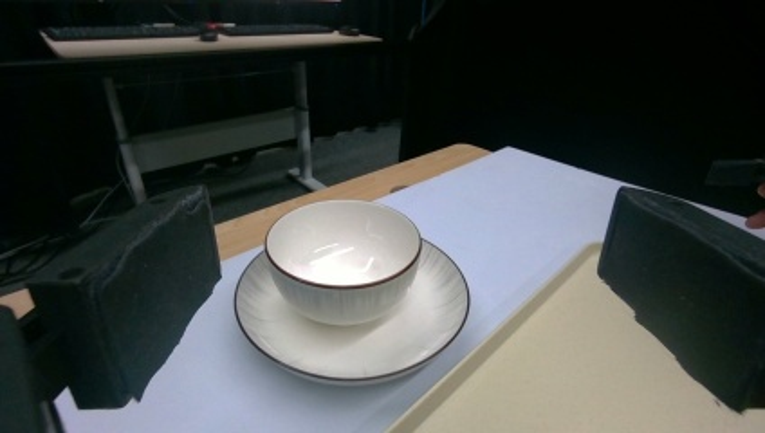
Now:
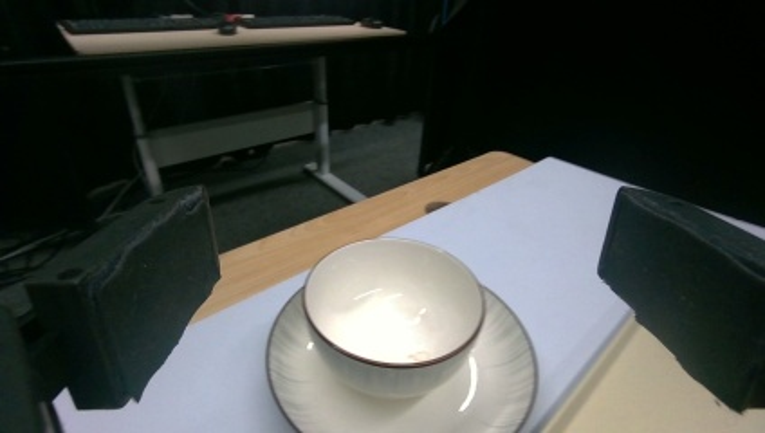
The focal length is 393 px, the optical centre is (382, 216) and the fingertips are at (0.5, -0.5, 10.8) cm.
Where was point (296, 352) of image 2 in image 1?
[263, 299]
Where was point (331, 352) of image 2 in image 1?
[285, 281]
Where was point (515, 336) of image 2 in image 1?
[455, 281]
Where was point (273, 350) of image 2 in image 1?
[241, 294]
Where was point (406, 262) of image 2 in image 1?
[359, 219]
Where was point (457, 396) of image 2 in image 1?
[403, 329]
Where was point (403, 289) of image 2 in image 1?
[355, 243]
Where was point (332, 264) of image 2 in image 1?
[291, 221]
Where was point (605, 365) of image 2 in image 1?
[534, 304]
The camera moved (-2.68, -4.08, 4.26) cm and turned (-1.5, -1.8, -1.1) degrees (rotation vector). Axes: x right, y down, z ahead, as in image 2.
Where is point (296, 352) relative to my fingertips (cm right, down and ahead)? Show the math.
In image 1: (263, 299)
Lens distortion: small
With the camera's turn undone = (263, 299) rotated by (1.5, 1.8, 1.1) degrees = (275, 285)
Parallax in y = 285 - 352 = -67 px
Pixels from centre = 285 - 216 = 69 px
Depth = (focal length * move down - pixels from centre * move ahead) / parallax = (393 * (-4.08) - 69 * 4.26) / (-67) = (-1603.44 - 293.94) / (-67) = -1897.38 / (-67) = 28.3 cm
Right of the camera = (x - centre x) * depth / focal length = (296 - 382) * 28.3 / 393 = -6.2 cm
Down from the camera = (y - centre y) * depth / focal length = (352 - 216) * 28.3 / 393 = 9.8 cm
Offset = (right, down, depth) - fingertips = (-6.2, 9.8, 28.3) - (0.5, -0.5, 10.8) = (-6.7, 10.3, 17.5) cm
Is that point where the fingertips would close? no
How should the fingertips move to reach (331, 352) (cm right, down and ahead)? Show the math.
In image 1: (285, 281)
Lens distortion: small
With the camera's turn undone = (285, 281) rotated by (1.5, 1.8, 1.1) degrees = (297, 268)
Parallax in y = 268 - 352 = -84 px
Pixels from centre = 268 - 216 = 52 px
Depth = (focal length * move down - pixels from centre * move ahead) / parallax = (393 * (-4.08) - 52 * 4.26) / (-84) = (-1603.44 - 221.52) / (-84) = -1824.96 / (-84) = 21.7 cm
Right of the camera = (x - centre x) * depth / focal length = (331 - 382) * 21.7 / 393 = -2.8 cm
Down from the camera = (y - centre y) * depth / focal length = (352 - 216) * 21.7 / 393 = 7.5 cm
Offset = (right, down, depth) - fingertips = (-2.8, 7.5, 21.7) - (0.5, -0.5, 10.8) = (-3.3, 8.0, 10.9) cm
Is that point where the fingertips would close? no
